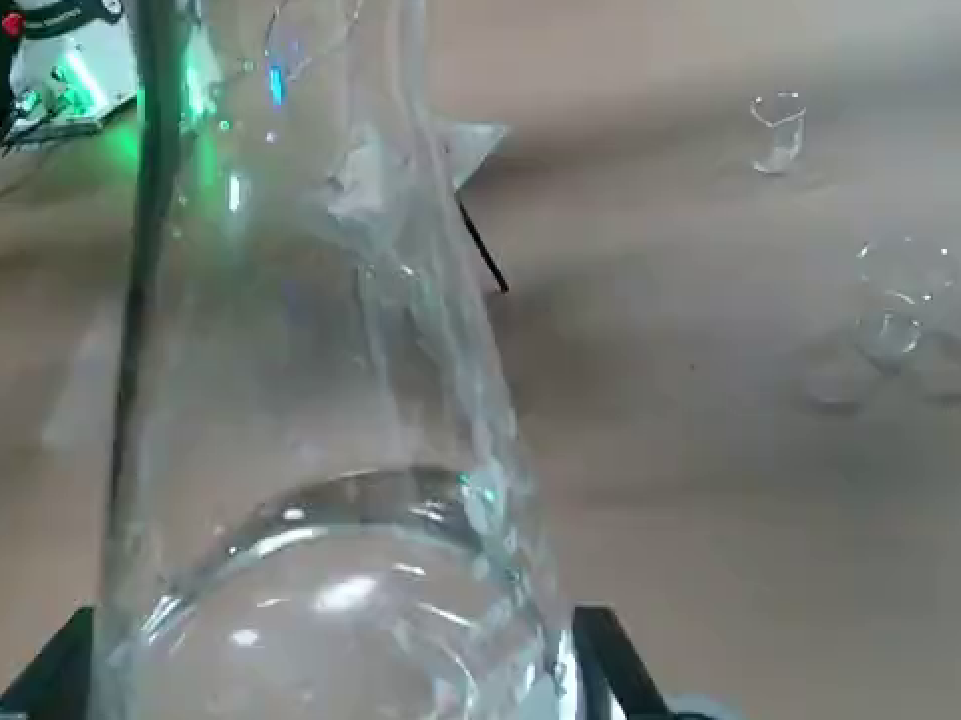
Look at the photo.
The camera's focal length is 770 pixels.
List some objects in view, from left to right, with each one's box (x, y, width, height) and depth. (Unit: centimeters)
1. small clear glass cup: [750, 91, 56, 84]; 63.6 cm
2. clear round glass: [854, 235, 105, 135]; 49.7 cm

